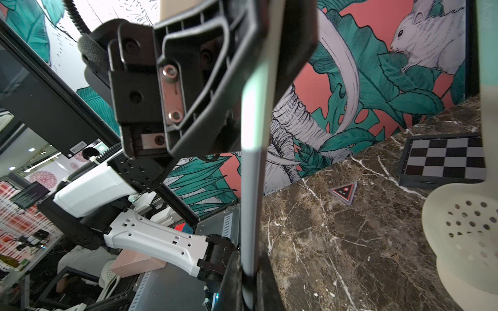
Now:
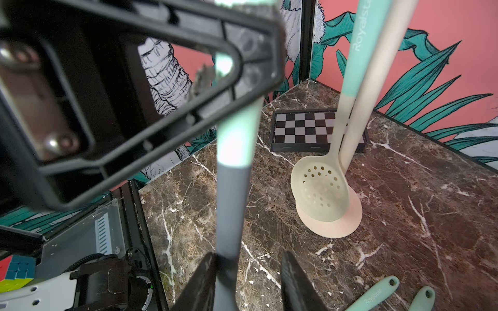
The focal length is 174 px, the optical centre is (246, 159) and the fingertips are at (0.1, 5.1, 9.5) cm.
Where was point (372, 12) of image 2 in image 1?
out of view
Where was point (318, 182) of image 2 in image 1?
[477, 227]
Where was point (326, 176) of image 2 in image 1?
[487, 218]
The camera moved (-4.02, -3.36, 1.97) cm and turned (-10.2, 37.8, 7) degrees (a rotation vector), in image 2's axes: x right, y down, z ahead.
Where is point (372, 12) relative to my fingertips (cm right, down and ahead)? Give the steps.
Same point in image 1: out of view, so can't triangulate
Estimated depth ≈ 11.0 cm
Right of the camera ≈ 7.9 cm
Down from the camera ≈ -8.7 cm
From the fingertips = (right, down, depth) - fingertips = (7.9, -8.7, 11.0) - (0.1, 5.1, 9.5) = (7.8, -13.8, 1.5) cm
Would the fingertips close on that exact spot? no
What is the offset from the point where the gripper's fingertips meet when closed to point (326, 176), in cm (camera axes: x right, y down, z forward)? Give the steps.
Same point in image 1: (487, 218)
Lens distortion: small
With the camera's turn undone = (487, 218) rotated by (10.2, -37.8, -7) degrees = (297, 156)
Disparity in x = 297 - 326 = -29 px
Pixels from centre = 297 - 246 = 51 px
Depth = (focal length × move right - pixels from centre × move ahead) / disparity = (174 × (-4.02) - 51 × 1.97) / (-29) = (-699.48 - 100.47) / (-29) = -799.95 / (-29) = 27.6 cm
Right of the camera ≈ 12.7 cm
Down from the camera ≈ 2.4 cm
From the fingertips = (right, down, depth) - fingertips = (12.7, 2.4, 27.6) - (0.1, 5.1, 9.5) = (12.6, -2.7, 18.1) cm
Would the fingertips close on that exact spot? no
